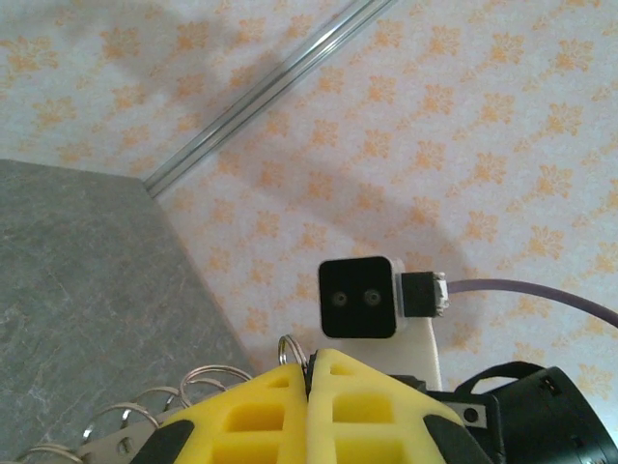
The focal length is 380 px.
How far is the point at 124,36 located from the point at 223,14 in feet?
0.436

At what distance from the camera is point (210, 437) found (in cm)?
5.9

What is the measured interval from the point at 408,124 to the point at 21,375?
61.9 cm

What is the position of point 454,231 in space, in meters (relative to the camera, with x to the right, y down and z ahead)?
(0.248, -0.002, 0.626)

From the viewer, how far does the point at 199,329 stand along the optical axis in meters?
0.626

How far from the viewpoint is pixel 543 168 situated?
585 millimetres

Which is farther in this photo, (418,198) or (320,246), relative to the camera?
(320,246)

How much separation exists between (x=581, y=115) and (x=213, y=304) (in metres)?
0.677

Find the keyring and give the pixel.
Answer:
[294, 346]

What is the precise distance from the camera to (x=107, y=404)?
1.371 ft

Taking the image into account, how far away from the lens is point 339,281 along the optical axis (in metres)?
0.197

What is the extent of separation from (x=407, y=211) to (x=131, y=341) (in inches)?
18.38

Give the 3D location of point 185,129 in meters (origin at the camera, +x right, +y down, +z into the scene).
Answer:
(-0.214, -0.187, 0.683)

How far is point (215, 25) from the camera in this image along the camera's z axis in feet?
1.677

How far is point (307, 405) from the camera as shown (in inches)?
2.65

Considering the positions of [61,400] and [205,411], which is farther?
[61,400]

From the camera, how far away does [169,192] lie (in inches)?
30.65

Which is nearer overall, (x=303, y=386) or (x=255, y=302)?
(x=303, y=386)
